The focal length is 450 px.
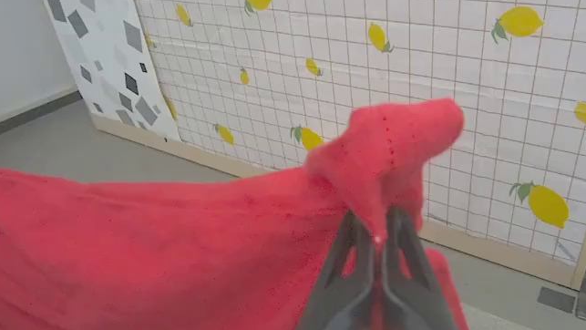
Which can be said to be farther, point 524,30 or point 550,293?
point 550,293

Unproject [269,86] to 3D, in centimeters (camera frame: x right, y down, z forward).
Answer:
(-5.4, -20.1, 118.6)

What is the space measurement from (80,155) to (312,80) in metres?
1.149

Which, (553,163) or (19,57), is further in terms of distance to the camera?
(19,57)

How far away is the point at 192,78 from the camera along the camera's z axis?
1.382 m

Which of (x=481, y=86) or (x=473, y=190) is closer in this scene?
(x=481, y=86)

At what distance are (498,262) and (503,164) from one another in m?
0.260

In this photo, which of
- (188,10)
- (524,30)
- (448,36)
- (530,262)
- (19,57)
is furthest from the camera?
(19,57)

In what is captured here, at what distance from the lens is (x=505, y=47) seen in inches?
29.84

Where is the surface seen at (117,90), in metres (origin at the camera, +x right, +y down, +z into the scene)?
(-0.607, -0.261, 1.704)

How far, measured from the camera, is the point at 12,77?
2.055 metres

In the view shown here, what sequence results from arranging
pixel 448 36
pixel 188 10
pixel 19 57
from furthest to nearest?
pixel 19 57, pixel 188 10, pixel 448 36

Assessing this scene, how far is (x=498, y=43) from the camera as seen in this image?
0.760 m

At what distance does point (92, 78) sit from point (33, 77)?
52.2 centimetres

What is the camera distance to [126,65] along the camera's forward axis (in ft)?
5.174

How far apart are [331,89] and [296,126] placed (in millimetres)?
175

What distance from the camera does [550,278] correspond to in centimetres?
90.4

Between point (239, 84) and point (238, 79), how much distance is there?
1.3 centimetres

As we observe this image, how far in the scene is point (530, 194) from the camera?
2.788ft

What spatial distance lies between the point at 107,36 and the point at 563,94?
1.376 meters

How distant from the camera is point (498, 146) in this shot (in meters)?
0.850

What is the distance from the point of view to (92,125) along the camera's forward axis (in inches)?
81.91

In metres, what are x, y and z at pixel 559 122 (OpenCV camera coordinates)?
(0.479, -0.077, 0.753)
